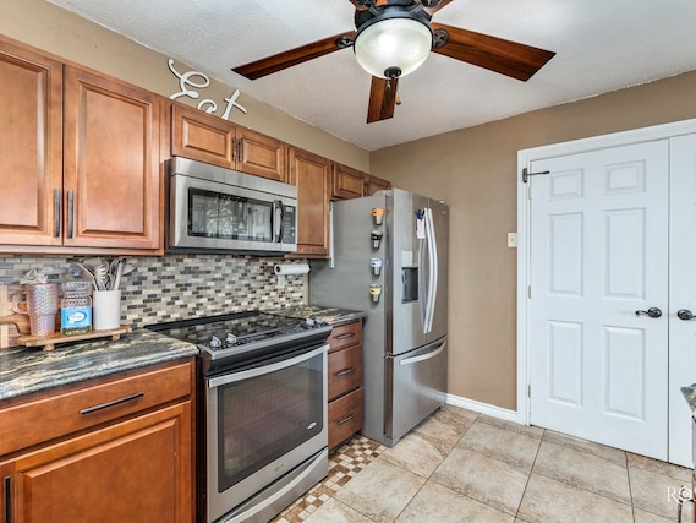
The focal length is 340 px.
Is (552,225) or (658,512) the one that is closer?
(658,512)

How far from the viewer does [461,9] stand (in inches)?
63.0

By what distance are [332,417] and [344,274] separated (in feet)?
3.24

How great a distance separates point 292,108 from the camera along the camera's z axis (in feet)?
8.75

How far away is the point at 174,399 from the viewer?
1430 mm

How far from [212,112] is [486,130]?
217 cm

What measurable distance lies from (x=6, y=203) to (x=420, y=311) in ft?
7.71

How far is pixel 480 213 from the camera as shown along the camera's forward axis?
297 cm

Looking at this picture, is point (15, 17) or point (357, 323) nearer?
point (15, 17)

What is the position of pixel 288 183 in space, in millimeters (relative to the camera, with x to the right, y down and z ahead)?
(-405, -525, 2309)

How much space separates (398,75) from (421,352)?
1.97 metres

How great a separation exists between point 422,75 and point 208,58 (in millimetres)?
1302

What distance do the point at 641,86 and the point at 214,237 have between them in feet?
9.47

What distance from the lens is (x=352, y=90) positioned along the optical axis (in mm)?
2373

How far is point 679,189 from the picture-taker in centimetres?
219

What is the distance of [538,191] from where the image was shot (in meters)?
2.68

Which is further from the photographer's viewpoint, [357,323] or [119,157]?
[357,323]

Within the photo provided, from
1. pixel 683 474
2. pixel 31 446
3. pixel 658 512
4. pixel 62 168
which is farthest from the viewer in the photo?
pixel 683 474

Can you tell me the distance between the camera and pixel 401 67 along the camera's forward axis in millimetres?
1318

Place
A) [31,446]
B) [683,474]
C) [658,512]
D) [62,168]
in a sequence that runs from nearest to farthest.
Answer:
[31,446], [62,168], [658,512], [683,474]

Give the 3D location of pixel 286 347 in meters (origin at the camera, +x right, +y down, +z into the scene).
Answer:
(-0.32, 0.45, 1.80)

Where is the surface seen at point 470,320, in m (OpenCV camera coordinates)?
(1.05, 0.51, 2.99)

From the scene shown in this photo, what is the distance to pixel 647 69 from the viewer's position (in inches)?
84.6
